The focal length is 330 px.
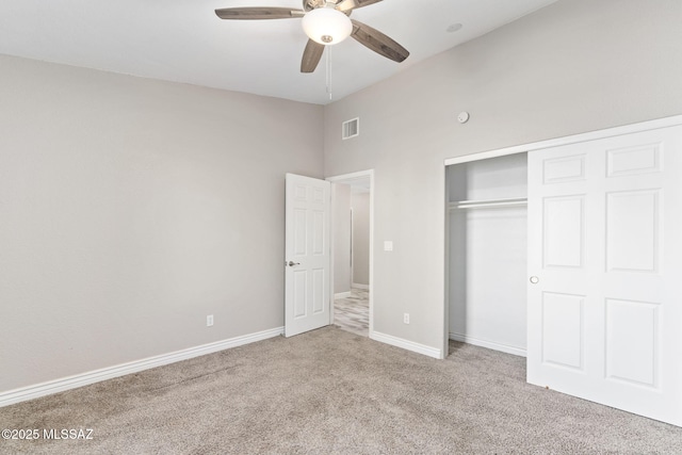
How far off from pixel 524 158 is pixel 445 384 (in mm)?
2451

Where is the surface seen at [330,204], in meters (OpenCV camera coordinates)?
(-0.15, -0.34, 4.84)

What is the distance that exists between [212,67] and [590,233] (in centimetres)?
378

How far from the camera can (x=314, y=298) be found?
4.65 meters

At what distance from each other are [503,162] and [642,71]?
146cm

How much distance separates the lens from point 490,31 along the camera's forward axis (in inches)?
122

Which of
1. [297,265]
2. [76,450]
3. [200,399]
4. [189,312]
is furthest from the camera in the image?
[297,265]

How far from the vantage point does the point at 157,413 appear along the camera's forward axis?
2525 millimetres

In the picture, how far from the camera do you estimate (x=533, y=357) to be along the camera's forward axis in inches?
115

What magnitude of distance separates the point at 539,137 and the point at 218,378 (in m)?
3.62

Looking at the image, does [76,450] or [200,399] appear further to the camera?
[200,399]

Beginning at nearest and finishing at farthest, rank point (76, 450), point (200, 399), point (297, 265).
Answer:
point (76, 450) < point (200, 399) < point (297, 265)

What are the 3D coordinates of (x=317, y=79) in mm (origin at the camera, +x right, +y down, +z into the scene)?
(-280, -1727, 3875)

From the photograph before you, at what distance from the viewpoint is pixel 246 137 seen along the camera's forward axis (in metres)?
4.15

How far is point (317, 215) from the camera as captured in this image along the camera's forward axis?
4.68 metres

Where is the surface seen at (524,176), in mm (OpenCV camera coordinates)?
(2001, -557, 3617)

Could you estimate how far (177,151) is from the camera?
12.0ft

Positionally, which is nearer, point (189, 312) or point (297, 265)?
point (189, 312)

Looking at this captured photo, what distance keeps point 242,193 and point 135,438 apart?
8.65 ft

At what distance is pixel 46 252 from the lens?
2.94 meters

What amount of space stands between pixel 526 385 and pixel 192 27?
4.16 m

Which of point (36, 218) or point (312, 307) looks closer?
point (36, 218)

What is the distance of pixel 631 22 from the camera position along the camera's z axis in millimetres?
2416
